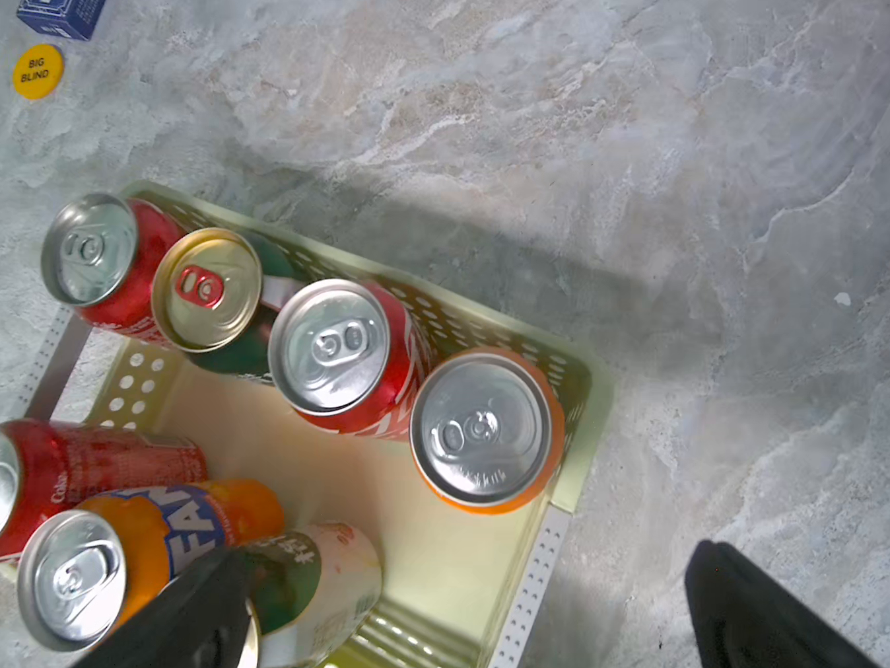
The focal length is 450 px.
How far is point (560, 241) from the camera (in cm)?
31.3
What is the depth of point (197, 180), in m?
0.373
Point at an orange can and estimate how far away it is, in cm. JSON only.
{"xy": [488, 421], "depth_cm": 17.3}
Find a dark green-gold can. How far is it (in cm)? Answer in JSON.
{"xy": [224, 275], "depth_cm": 19.9}
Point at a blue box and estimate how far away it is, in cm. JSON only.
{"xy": [49, 19], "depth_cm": 42.1}
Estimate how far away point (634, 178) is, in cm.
31.5
